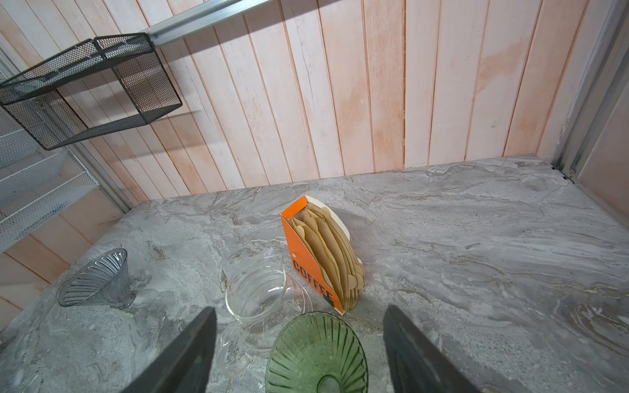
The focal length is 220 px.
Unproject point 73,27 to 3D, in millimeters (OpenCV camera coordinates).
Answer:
(-509, -350, 494)

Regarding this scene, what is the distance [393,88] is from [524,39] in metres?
0.20

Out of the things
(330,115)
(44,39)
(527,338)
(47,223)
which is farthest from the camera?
(47,223)

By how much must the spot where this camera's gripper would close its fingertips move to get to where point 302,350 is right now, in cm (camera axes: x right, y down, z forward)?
(0.4, 10.9, 14.2)

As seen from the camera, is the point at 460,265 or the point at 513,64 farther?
the point at 513,64

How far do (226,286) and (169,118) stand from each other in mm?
438

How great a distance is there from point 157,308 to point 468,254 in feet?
1.74

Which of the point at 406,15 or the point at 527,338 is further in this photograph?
the point at 406,15

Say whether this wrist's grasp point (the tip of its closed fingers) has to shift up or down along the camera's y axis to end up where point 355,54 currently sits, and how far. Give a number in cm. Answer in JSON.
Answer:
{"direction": "up", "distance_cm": 29.6}

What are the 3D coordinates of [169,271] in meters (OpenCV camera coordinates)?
(-0.278, 0.159, 0.471)

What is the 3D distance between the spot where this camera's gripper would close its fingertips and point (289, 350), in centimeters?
17.4

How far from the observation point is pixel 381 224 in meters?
0.41

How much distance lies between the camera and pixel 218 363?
81 mm

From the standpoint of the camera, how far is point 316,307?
32.3 centimetres

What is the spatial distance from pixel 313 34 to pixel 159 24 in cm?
29.2

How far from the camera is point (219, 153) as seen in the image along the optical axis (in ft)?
1.99

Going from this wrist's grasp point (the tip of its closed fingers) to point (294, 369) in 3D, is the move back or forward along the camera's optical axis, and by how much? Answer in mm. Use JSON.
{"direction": "forward", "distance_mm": 136}

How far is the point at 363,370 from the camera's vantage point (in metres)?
0.19

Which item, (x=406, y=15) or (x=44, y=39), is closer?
(x=406, y=15)

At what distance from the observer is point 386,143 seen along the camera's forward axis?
1.625 ft

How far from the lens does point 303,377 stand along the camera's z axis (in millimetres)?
238

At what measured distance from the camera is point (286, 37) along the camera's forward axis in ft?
1.39

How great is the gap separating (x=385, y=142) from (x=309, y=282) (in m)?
0.33

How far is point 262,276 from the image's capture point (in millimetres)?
393

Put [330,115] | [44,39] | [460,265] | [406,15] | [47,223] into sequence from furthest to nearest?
[47,223]
[44,39]
[330,115]
[406,15]
[460,265]

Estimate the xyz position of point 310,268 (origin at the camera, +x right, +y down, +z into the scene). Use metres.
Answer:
(0.015, 0.102, 0.314)

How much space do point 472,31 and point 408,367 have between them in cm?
49.1
